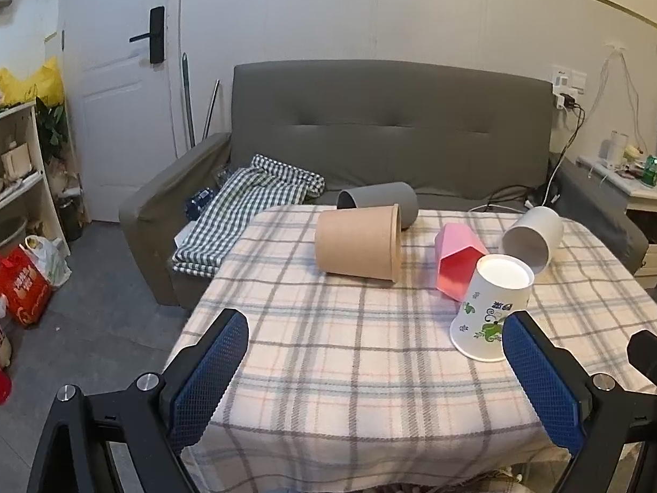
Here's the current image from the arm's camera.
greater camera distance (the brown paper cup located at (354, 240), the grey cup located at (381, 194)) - the grey cup
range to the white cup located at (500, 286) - 246mm
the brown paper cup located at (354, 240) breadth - 90mm
